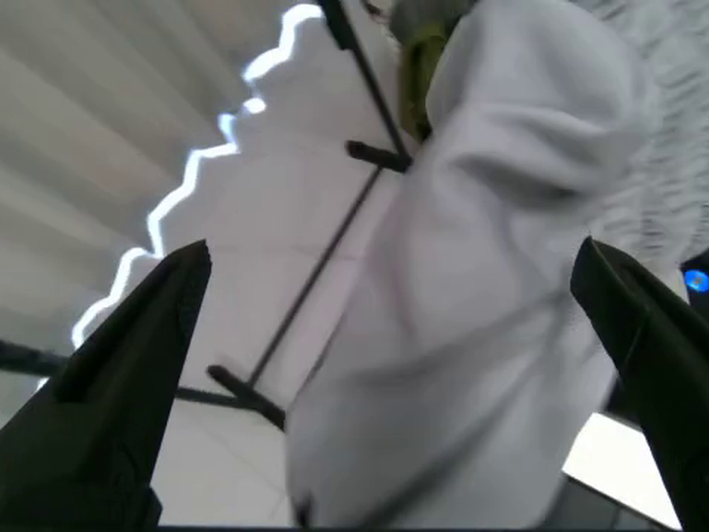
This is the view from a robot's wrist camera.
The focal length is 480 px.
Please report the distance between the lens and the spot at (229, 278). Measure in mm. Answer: 1362 mm
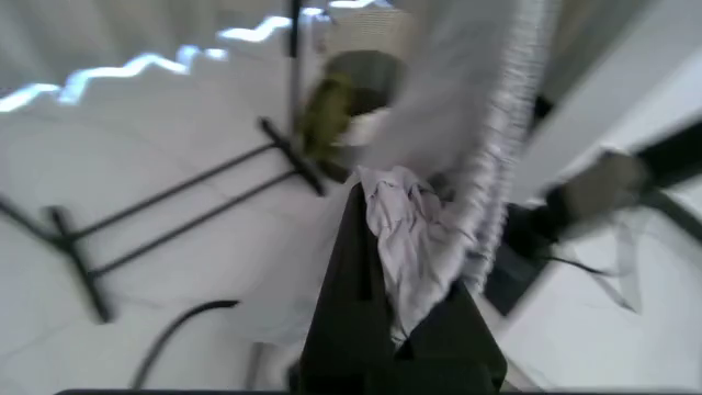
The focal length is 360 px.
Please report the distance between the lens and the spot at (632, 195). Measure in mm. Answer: 475 mm
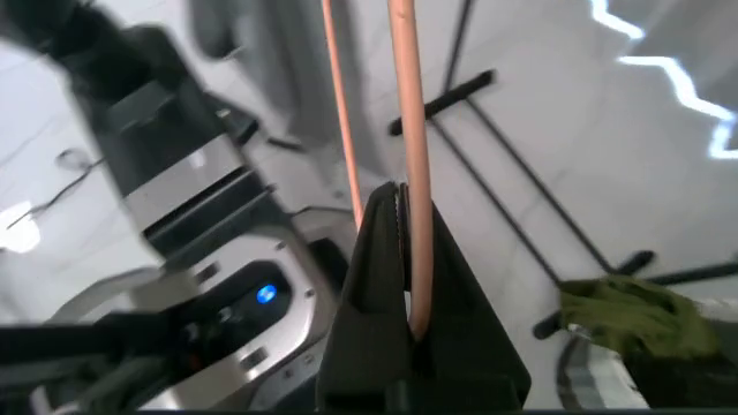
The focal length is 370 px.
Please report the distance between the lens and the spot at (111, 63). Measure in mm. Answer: 417 mm
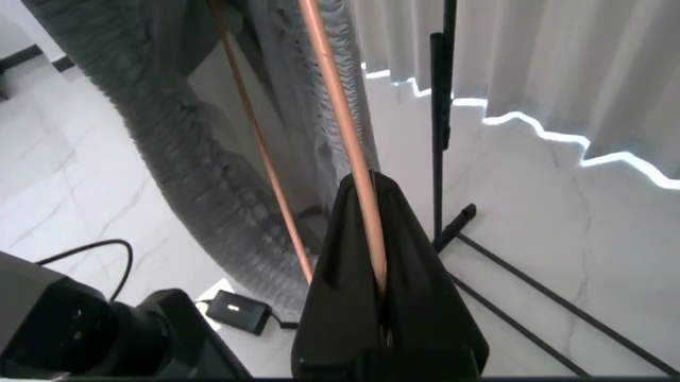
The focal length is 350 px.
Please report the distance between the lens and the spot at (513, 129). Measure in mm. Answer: 1438 mm
